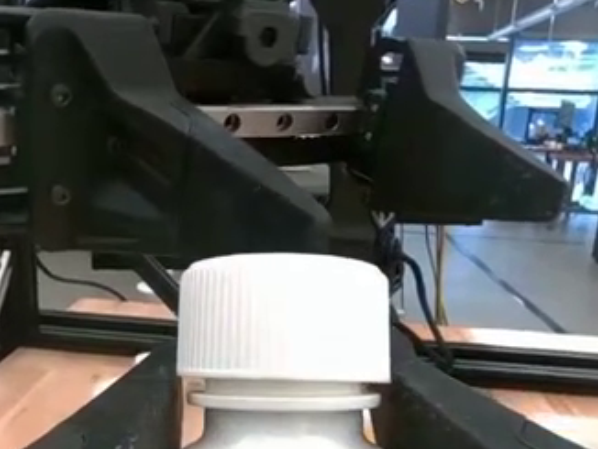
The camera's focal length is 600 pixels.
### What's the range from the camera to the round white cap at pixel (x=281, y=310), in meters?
The depth of the round white cap at pixel (x=281, y=310) is 0.084m.

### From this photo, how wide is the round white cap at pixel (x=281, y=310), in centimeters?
To grasp the round white cap at pixel (x=281, y=310), the gripper must open about 1.8cm.

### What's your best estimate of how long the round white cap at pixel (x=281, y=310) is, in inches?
The actual length of the round white cap at pixel (x=281, y=310) is close to 1.2in.

